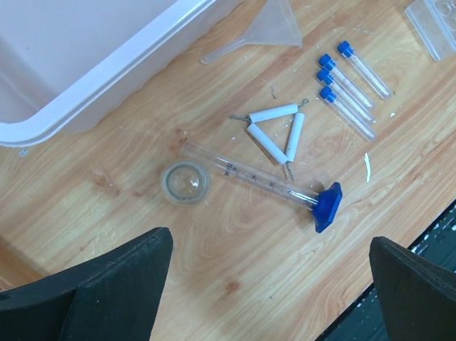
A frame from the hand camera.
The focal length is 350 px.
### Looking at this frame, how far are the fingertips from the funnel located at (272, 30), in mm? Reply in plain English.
Distance is 297 mm.

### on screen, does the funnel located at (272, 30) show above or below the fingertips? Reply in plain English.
The funnel located at (272, 30) appears above the fingertips in the frame.

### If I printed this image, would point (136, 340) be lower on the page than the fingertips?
Yes.

